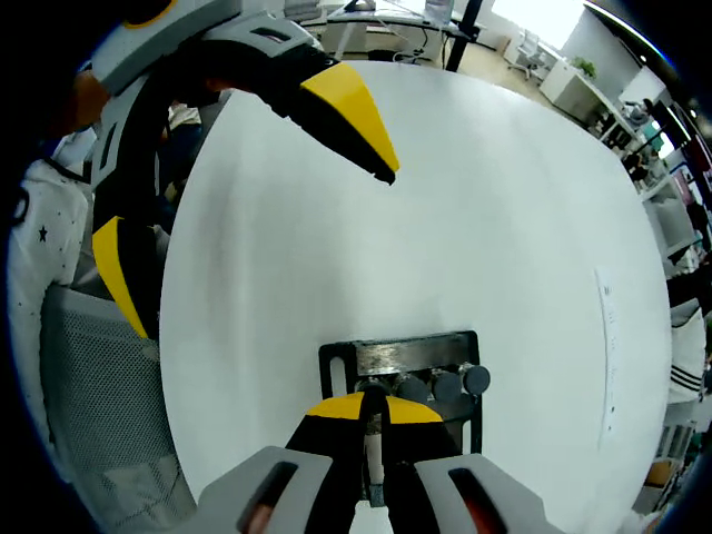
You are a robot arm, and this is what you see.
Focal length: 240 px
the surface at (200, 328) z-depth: 18 cm
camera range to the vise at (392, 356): 15 cm
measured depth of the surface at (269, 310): 19 cm
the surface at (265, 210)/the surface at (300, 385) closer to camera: the surface at (300, 385)
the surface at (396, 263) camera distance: 21 cm
